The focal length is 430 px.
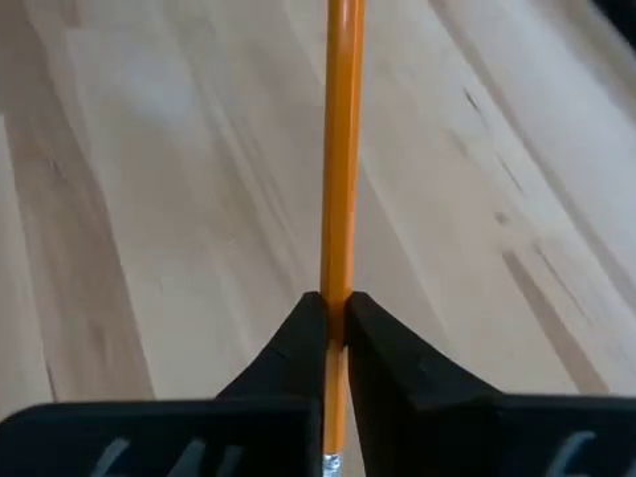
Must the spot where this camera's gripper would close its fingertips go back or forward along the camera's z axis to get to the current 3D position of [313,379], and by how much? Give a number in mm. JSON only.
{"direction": "back", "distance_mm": 46}

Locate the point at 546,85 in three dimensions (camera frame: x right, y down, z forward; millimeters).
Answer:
(132, -89, 253)

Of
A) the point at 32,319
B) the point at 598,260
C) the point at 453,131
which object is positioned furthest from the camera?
the point at 453,131

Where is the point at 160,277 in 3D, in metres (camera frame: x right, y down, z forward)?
(-0.077, 0.019, 0.206)

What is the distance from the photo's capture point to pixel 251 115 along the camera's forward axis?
0.24m

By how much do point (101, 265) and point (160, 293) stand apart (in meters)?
0.03

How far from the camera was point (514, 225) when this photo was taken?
223mm

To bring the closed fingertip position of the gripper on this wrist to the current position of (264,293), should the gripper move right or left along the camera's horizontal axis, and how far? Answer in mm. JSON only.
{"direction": "left", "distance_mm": 31}

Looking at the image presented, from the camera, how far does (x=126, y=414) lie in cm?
3.3

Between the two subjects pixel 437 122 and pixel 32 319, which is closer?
pixel 32 319

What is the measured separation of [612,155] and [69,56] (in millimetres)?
317

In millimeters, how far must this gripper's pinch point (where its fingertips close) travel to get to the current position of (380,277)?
104

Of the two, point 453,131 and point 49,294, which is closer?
point 49,294

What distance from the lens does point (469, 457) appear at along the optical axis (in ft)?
0.14

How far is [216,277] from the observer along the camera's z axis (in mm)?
207

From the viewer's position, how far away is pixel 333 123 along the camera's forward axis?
3.61 inches

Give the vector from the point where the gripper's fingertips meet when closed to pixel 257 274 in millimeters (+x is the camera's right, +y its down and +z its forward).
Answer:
(-35, -1, 99)

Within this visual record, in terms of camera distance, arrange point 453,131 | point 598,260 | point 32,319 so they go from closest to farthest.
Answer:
point 32,319 < point 598,260 < point 453,131

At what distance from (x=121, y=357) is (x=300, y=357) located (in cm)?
15.4

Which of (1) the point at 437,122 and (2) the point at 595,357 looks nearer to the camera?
(2) the point at 595,357

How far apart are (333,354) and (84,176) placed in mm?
193

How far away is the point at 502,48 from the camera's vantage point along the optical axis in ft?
0.86

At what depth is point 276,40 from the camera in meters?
0.26

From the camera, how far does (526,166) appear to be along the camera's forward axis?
0.23 meters

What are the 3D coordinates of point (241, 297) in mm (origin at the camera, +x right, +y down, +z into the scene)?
(-37, 28, 204)

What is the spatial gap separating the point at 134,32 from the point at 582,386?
0.31 m

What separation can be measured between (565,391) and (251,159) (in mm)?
188
